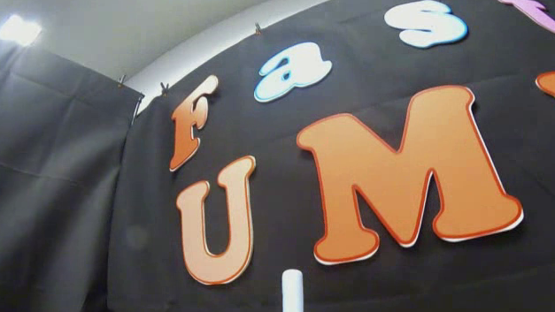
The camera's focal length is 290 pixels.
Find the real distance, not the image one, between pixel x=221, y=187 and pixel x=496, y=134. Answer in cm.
roughly 63.4 cm

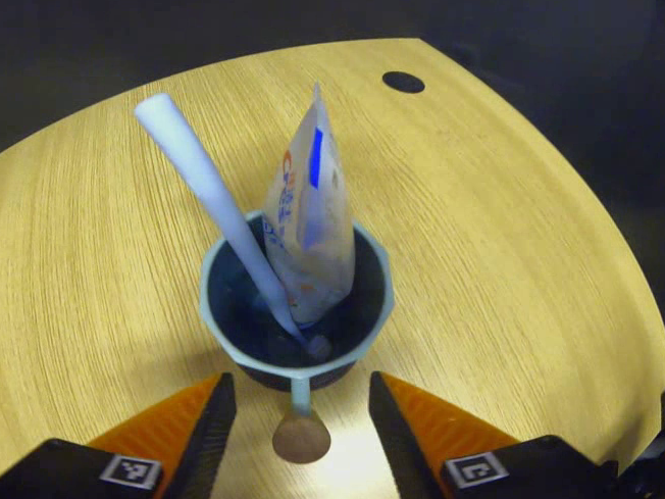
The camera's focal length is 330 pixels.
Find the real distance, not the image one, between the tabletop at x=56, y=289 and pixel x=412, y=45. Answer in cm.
roughly 62.3 cm

